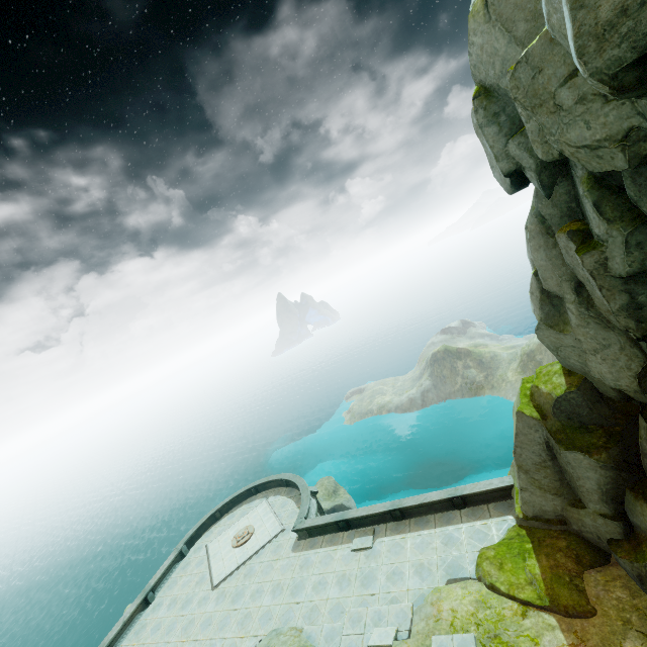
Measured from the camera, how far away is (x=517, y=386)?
44281 millimetres

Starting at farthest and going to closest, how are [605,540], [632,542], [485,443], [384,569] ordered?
[485,443]
[384,569]
[605,540]
[632,542]

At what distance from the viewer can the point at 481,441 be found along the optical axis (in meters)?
42.6

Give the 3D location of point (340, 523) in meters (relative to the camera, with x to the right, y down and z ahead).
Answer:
(1.06, 12.74, 20.64)

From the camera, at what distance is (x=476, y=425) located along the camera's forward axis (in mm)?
45469

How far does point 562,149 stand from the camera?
6.46 meters

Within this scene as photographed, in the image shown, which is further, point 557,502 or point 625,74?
point 557,502

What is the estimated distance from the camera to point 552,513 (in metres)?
14.0

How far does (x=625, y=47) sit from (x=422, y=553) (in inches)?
788

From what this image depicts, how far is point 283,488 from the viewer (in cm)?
2922

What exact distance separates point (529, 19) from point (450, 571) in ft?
67.5

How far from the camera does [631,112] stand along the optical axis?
194 inches

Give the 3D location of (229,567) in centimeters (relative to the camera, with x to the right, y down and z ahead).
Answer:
(-653, 1705, 2259)

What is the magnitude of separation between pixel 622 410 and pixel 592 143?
12.1 meters

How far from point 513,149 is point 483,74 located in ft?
8.14

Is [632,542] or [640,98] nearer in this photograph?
[640,98]

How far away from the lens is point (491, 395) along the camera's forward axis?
46.9m

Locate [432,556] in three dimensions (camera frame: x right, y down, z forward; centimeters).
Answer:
(548, 1175, 1631)

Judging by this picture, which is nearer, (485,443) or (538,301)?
(538,301)

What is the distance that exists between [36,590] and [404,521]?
101685mm

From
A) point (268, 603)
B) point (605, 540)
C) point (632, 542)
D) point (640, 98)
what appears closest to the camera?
point (640, 98)

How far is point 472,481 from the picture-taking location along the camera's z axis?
1384 inches

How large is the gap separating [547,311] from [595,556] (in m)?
9.59
